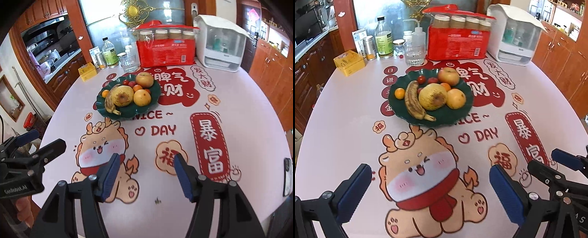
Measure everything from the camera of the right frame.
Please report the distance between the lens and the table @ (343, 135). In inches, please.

approximately 12.0 inches

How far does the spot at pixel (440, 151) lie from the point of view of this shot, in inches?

approximately 12.2 inches

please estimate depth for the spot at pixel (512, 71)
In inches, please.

approximately 23.0 inches

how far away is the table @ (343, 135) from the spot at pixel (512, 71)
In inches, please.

approximately 28.1 inches

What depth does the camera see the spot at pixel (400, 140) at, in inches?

approximately 12.5 inches

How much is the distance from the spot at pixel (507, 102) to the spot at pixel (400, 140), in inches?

approximately 14.3 inches

